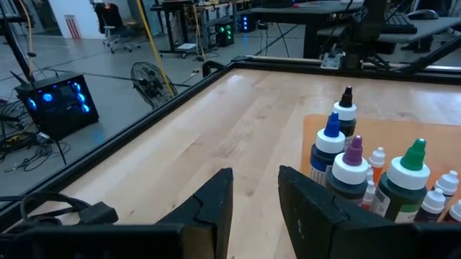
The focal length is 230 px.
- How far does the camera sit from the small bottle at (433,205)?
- 0.230m.
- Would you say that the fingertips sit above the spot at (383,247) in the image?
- Yes.
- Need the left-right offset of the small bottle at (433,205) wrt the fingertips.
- 0.190m right.
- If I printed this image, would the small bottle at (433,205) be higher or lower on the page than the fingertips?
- Lower.
